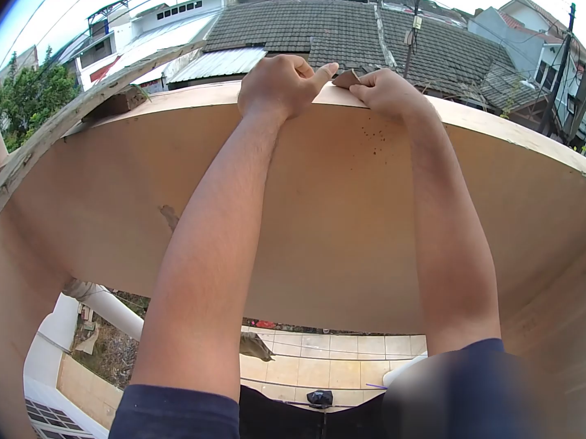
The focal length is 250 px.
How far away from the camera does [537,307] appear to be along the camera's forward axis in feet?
1.958

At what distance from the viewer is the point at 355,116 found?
1.064 ft

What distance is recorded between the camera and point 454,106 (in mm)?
355

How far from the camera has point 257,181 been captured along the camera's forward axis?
244 millimetres

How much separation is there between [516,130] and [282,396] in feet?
10.428

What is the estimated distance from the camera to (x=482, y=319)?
7.46 inches

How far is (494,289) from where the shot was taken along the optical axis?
0.197 m

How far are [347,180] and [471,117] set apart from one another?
25.7 centimetres

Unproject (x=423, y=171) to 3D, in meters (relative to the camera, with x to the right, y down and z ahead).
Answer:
(0.145, -0.056, 0.251)

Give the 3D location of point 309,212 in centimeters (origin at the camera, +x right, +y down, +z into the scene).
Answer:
(3.2, -1.3, 50.3)

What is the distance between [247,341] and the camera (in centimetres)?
143.0

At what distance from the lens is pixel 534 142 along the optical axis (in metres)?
0.300

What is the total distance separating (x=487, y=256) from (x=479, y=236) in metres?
0.025

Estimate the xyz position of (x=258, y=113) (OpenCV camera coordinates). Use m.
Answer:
(-0.043, -0.125, 0.275)

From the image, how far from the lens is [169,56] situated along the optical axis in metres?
0.527
